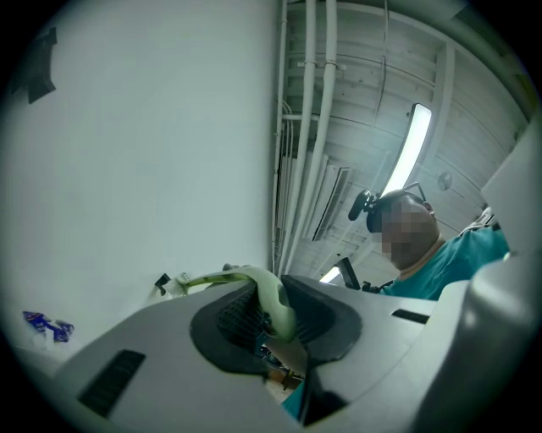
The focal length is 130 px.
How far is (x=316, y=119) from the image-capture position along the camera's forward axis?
38.56 inches

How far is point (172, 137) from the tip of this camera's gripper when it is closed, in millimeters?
672

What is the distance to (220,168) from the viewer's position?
2.539ft

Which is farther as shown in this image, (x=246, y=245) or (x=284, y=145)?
(x=246, y=245)

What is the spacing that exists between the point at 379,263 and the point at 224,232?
8.148ft

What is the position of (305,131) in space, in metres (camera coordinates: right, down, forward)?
(0.326, -0.783, 1.040)

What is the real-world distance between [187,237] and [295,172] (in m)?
1.18

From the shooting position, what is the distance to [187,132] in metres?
0.48

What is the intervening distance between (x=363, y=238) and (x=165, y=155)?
2460 mm

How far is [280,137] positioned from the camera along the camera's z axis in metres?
1.17

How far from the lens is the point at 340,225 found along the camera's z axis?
188.5 cm

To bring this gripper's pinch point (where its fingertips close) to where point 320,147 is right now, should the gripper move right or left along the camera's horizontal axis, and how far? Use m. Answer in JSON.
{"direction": "right", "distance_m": 0.469}

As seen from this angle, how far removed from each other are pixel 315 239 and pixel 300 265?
1346 millimetres

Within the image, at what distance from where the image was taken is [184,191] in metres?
0.60

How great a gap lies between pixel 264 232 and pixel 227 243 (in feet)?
2.77

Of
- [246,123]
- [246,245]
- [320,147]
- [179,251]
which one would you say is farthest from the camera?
[246,245]

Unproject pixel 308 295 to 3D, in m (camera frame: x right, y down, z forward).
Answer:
(0.026, 0.054, 0.076)

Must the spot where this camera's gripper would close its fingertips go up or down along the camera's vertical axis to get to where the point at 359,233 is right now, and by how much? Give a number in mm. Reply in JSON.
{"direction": "down", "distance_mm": 233}

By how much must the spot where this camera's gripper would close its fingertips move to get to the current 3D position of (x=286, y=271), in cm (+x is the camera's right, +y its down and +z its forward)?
(38.8, 128.5, 278.1)

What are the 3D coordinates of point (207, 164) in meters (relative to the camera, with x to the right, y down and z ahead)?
(-0.360, -0.299, 0.674)

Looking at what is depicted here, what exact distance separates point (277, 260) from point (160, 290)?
8.031ft

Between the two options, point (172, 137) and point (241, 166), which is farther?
point (241, 166)

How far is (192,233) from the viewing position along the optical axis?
2.416 feet

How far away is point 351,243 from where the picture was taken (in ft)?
6.50

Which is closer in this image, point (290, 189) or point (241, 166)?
point (241, 166)

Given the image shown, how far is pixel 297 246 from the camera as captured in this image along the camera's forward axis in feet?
8.62

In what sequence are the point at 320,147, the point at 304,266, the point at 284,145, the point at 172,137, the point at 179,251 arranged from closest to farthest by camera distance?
the point at 172,137, the point at 179,251, the point at 320,147, the point at 284,145, the point at 304,266
